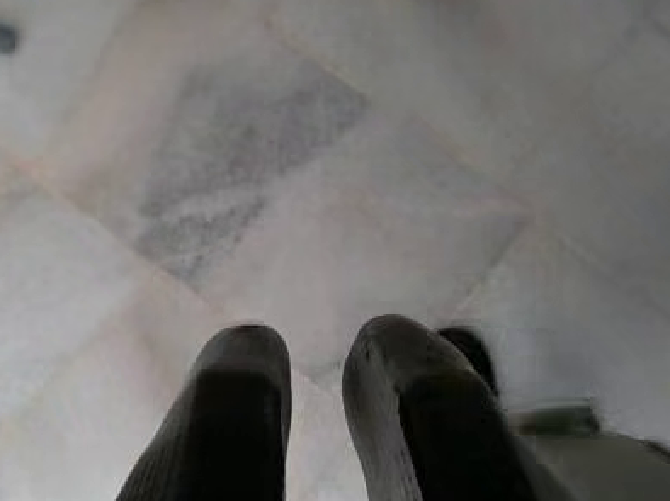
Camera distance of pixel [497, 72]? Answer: 669 mm
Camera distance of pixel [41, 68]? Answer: 703 mm
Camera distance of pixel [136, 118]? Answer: 689 mm
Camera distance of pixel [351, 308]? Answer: 661 mm
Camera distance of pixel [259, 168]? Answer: 676 mm
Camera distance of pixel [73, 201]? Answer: 688 mm
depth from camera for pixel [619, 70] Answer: 663 mm
